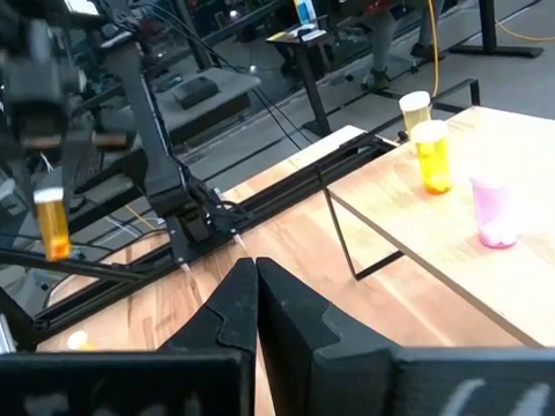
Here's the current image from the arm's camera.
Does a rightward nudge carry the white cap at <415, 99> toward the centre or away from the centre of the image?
away from the centre
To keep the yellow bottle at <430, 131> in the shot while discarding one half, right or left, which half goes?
left
